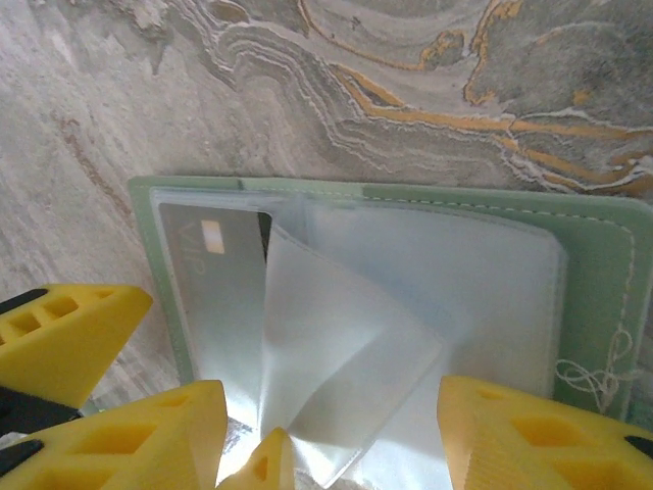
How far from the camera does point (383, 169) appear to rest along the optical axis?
0.10 metres

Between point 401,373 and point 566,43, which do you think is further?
point 401,373

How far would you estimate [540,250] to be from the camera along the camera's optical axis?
3.09 inches

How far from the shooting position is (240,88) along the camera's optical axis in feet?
0.39

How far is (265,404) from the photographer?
137mm

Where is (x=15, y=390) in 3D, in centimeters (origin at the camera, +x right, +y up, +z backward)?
(-11.6, -5.4, -14.7)

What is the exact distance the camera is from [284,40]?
0.10 metres

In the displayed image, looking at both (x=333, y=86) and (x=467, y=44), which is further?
(x=333, y=86)

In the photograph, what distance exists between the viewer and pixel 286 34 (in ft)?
0.34

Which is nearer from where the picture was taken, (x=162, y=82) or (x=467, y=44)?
(x=467, y=44)

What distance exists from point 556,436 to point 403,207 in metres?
0.05

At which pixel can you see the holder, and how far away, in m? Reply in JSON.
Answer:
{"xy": [602, 265], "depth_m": 0.076}

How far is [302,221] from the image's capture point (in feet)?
0.36

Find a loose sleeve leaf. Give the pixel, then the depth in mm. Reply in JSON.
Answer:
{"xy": [337, 357], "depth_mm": 115}

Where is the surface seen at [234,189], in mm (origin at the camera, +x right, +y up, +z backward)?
(-30, 18, -127)

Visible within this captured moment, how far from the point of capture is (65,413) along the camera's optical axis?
17.1 cm

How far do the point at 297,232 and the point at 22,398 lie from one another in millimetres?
131

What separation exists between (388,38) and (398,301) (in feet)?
0.20

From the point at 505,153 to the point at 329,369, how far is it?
0.249 feet
